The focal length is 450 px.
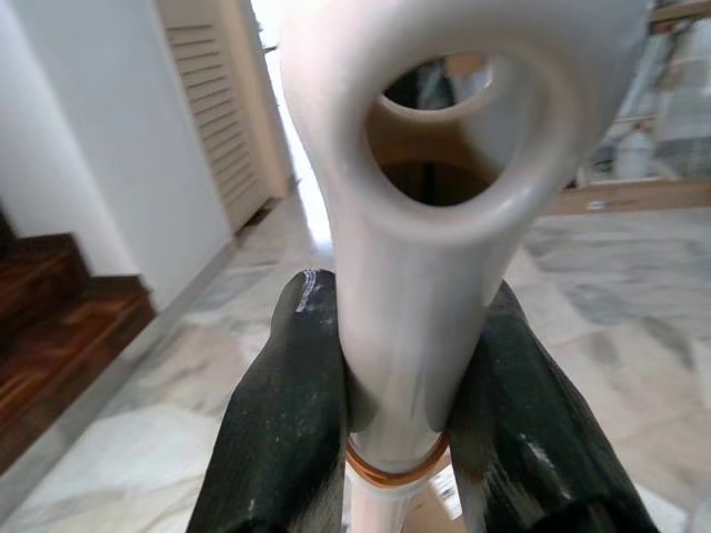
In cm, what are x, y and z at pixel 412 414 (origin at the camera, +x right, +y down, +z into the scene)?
(0.9, 2.4, 7.4)

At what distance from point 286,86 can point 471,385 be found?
1.99 inches

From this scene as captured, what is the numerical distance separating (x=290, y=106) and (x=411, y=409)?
0.161 ft

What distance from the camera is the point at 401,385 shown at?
0.068 m

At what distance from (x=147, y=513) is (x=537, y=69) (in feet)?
3.757

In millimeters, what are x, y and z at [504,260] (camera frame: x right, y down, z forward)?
(19, -1, 58)

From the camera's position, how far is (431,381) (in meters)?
0.067

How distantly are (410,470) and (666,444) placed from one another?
42.29 inches

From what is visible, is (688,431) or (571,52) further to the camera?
(688,431)

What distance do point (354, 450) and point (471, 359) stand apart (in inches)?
1.29

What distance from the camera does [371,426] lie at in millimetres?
78

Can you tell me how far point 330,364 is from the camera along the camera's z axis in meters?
0.066

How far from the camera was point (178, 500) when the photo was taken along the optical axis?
96.3 cm

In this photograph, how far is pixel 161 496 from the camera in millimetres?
976

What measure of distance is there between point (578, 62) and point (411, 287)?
0.115 ft

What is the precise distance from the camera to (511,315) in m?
0.075

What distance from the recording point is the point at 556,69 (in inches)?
2.25

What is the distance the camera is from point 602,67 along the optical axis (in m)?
0.057

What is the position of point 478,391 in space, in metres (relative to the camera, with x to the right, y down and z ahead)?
(0.017, 0.018, 0.066)

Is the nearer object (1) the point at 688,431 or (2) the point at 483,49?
(2) the point at 483,49

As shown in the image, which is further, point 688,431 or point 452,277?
point 688,431
